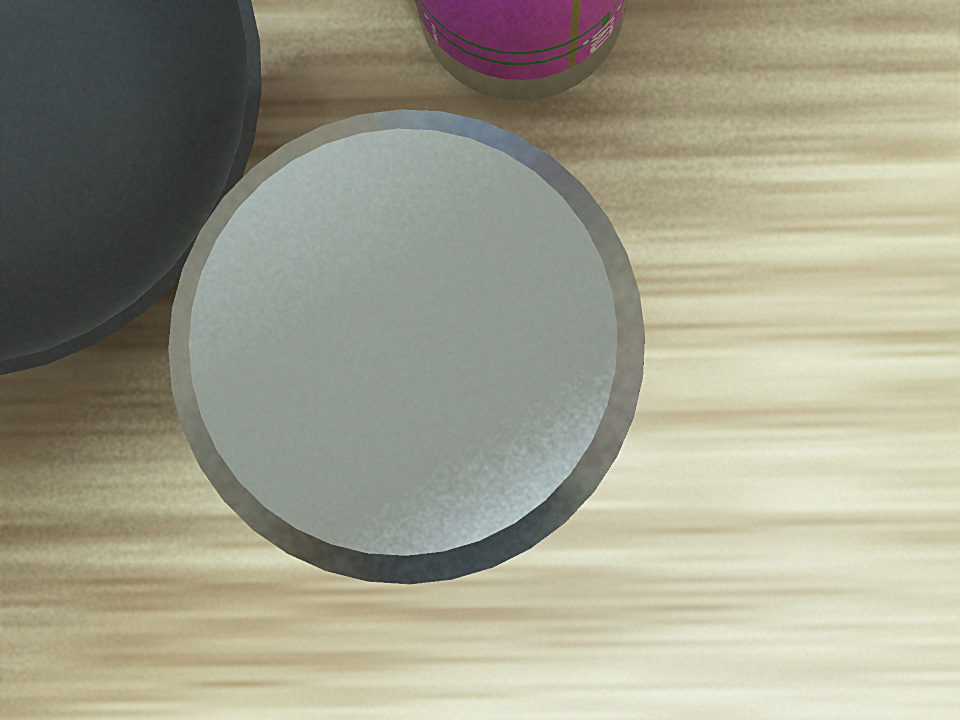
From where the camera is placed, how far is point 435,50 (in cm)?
28.7

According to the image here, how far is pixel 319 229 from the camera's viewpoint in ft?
0.540

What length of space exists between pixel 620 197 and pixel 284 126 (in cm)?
8.3

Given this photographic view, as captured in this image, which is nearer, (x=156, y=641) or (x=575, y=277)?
(x=575, y=277)

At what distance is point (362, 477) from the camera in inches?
6.33

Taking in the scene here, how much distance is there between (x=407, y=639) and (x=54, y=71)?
16.1 cm

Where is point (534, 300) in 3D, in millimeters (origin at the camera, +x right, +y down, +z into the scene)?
(7, -8, 162)

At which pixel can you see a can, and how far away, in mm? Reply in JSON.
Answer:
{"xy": [406, 346], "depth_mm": 162}

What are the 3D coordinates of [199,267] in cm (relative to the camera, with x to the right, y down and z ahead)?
(-3.8, -1.3, 16.6)

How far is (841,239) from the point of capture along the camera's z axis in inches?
11.18

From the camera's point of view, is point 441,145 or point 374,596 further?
point 374,596

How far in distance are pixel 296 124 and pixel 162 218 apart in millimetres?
40

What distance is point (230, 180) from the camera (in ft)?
0.844

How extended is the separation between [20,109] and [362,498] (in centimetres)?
18.1

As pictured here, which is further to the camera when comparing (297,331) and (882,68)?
(882,68)

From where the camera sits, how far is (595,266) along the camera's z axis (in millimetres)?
162

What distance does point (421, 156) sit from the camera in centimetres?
16.5

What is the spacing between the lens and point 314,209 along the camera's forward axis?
16.5 cm
